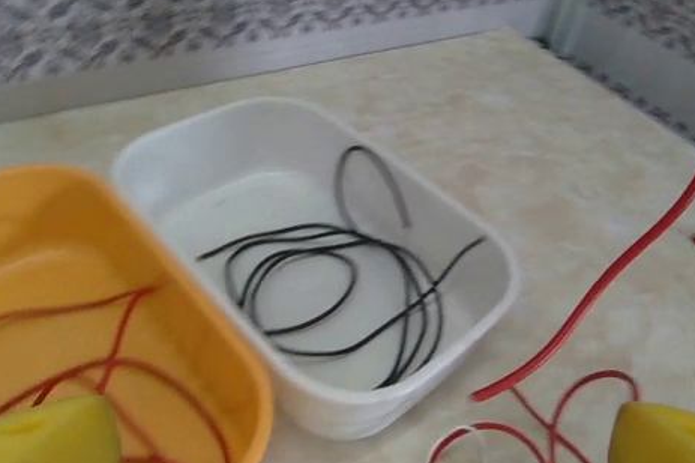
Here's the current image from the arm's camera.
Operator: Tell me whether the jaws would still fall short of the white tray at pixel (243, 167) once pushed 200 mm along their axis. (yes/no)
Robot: Yes
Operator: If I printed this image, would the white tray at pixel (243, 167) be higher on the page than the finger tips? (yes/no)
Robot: Yes.
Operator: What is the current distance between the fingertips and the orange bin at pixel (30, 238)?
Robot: Looks like 348 mm.
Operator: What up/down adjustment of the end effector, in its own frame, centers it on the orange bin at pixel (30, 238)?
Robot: Move the gripper 105 mm down.
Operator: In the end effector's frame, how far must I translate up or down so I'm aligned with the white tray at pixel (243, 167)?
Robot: Move 96 mm down.
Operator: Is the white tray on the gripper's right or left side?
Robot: Left, as far as I can tell.
